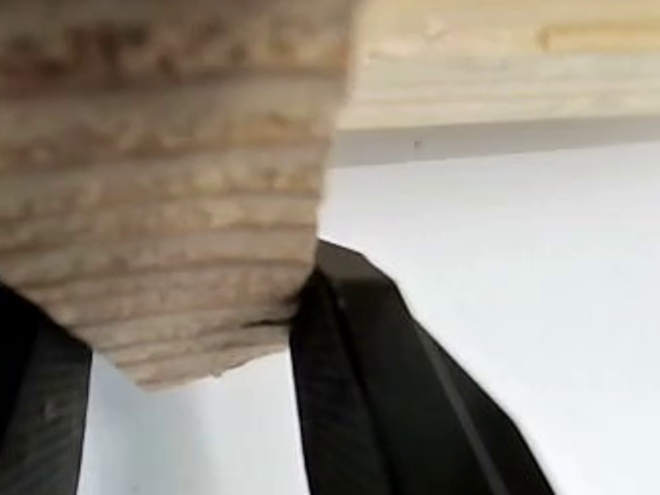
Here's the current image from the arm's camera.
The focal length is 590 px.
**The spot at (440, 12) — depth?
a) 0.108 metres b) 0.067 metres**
a

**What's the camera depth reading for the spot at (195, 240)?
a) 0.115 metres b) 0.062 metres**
b

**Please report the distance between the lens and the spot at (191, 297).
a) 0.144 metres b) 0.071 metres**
b

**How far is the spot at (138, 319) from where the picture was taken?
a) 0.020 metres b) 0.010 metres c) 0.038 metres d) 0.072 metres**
d

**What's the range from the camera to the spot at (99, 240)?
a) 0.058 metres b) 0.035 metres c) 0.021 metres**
a

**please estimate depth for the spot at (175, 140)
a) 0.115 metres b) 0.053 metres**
b

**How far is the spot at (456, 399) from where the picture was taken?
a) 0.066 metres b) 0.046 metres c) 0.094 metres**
a

